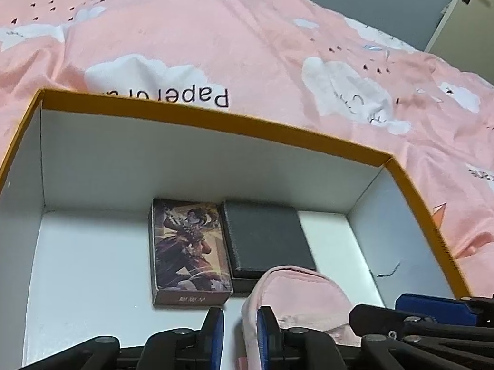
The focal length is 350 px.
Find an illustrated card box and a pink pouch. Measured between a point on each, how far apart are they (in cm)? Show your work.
Illustrated card box: at (189, 255), depth ≈ 26.3 cm
Pink pouch: at (300, 296), depth ≈ 24.0 cm
Gap across the image ≈ 8.4 cm
Depth gap = 26.3 - 24.0 = 2.3 cm
Total distance = √(gap across the image² + depth gap²) = √(8.4² + 2.3²) = 8.7 cm
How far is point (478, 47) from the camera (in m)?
1.617
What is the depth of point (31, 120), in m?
0.179
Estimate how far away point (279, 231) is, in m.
0.302
